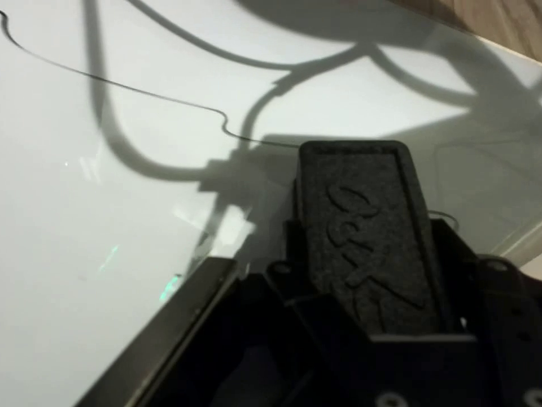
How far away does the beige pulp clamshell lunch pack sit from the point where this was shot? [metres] I don't see any beige pulp clamshell lunch pack in this image.
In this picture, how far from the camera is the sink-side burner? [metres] I can't answer that: there isn't a sink-side burner in the photo.
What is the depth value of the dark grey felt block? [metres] 0.15 metres
